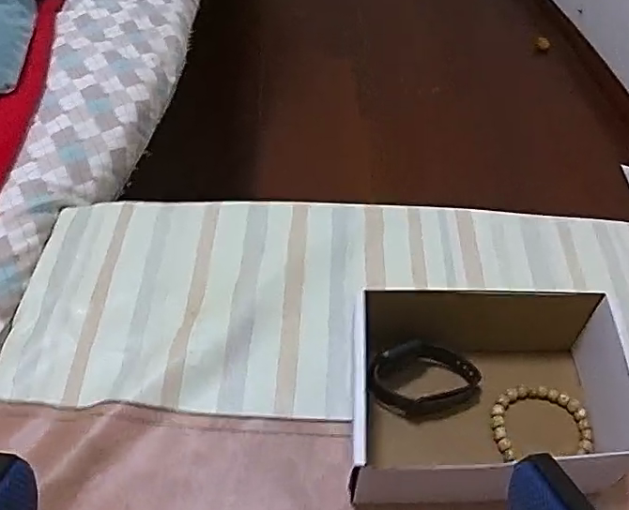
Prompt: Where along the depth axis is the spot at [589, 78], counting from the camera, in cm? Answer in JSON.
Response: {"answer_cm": 158.5}

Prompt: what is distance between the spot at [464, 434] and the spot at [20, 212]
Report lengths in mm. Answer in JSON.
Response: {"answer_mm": 423}

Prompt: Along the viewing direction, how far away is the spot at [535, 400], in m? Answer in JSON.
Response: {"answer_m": 0.388}

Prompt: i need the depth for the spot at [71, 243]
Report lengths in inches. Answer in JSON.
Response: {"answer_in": 19.4}

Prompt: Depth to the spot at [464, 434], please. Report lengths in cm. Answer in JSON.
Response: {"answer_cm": 37.2}

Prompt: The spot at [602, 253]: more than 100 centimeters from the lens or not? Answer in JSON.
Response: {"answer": false}

